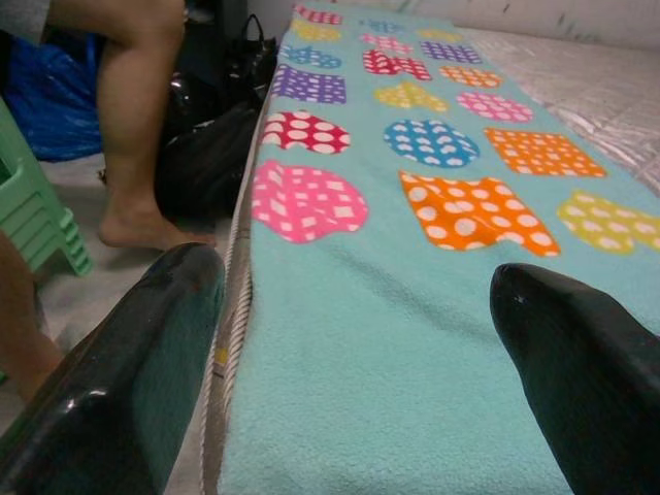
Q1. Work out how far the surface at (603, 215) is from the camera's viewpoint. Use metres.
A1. Roughly 0.464m from the viewpoint.

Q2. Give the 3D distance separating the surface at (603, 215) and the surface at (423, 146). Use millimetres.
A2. About 223mm, straight-line.

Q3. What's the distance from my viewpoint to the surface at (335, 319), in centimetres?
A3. Maybe 29.4cm.

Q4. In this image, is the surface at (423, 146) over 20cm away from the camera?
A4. Yes.

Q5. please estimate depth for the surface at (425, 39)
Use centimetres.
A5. 105.1cm, roughly.

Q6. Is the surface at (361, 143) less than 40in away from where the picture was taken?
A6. Yes.

